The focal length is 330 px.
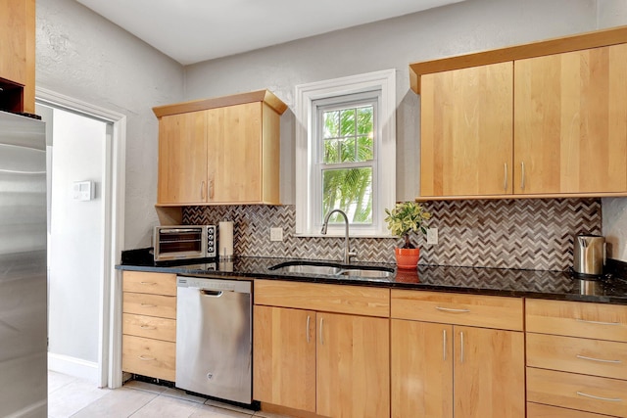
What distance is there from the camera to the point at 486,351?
5.44 ft

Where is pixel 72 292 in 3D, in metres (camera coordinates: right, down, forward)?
(-2.05, 0.71, 2.76)

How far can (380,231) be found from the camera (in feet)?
8.45

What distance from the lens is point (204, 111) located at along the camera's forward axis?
274cm

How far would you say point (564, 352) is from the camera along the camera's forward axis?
1526 millimetres

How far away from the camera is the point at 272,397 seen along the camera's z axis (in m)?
2.09

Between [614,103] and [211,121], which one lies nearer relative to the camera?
[614,103]

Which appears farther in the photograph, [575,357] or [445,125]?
[445,125]

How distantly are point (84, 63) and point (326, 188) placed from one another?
203 centimetres

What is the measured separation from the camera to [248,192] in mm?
2586

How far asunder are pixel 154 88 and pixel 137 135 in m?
0.49

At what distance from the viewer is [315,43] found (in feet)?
9.03

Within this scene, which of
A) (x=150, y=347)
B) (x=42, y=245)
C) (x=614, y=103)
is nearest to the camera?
(x=42, y=245)

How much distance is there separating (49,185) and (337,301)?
2.78 metres

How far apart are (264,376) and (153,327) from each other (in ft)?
3.15

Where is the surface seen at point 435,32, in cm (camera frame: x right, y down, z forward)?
(90, -131, 241)

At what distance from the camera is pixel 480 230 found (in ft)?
7.50

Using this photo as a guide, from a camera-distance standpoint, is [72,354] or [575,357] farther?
[72,354]

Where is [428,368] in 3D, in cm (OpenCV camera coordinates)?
(62, 86, 175)

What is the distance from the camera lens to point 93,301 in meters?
2.67

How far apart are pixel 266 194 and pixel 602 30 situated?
2.26 m

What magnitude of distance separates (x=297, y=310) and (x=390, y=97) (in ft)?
5.62

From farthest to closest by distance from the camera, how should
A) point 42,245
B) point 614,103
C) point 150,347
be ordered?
point 150,347 → point 614,103 → point 42,245
